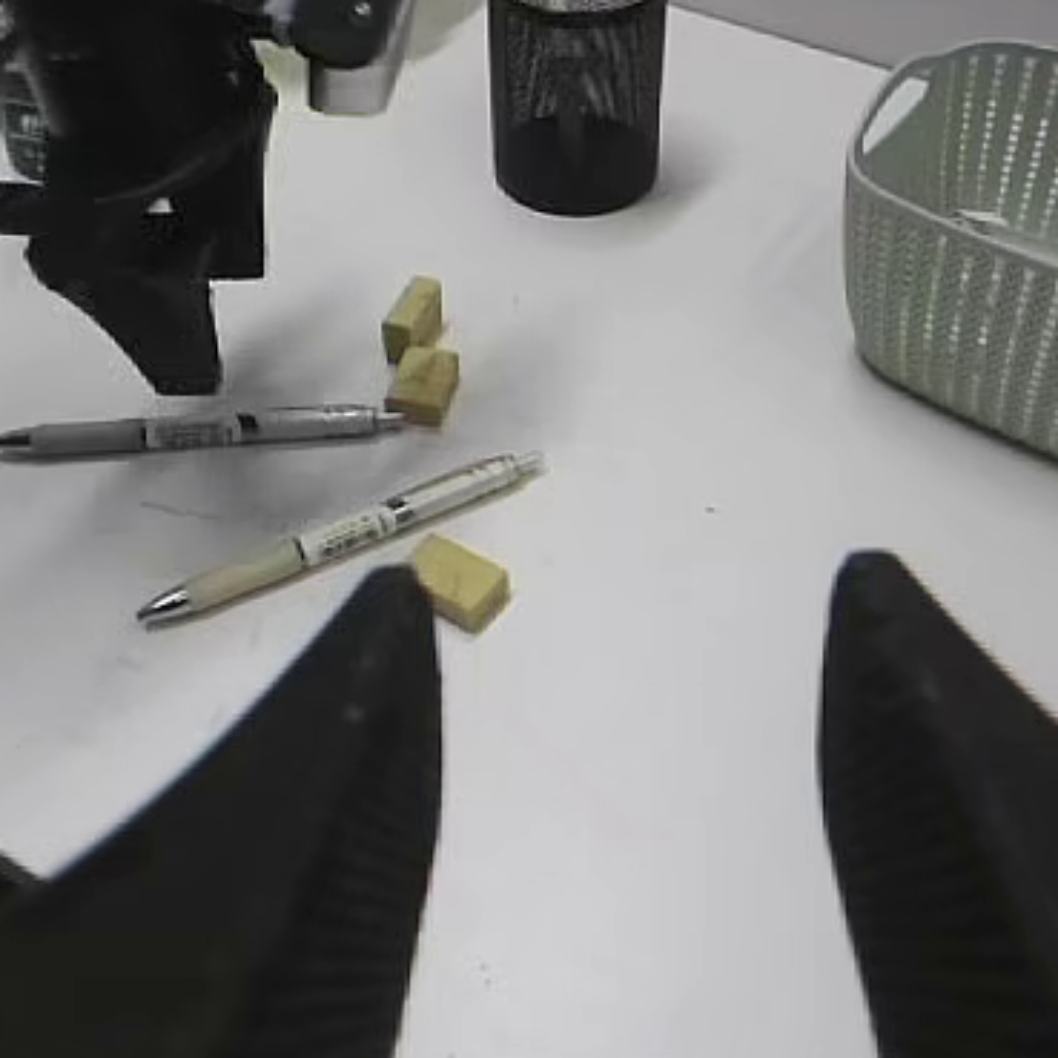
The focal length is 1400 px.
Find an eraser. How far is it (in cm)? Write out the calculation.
Location: (468, 586)
Opposite edges: (412, 559), (500, 607)
Span in pixels = √((500 − 412)² + (607 − 559)²) = 100 px
Physical span ≈ 3.3 cm
Distance = focal length × physical span ÷ span in pixels = 1400 × 3.3 ÷ 100 = 46.2 cm
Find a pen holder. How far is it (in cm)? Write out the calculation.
Location: (577, 67)
Opposite edges: (491, 73), (660, 73)
Span in pixels = 660 − 491 = 169 px
Physical span ≈ 7.4 cm
Distance = focal length × physical span ÷ span in pixels = 1400 × 7.4 ÷ 169 = 61.3 cm
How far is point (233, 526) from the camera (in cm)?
48.6
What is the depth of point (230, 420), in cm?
51.4
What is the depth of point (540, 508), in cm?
49.8
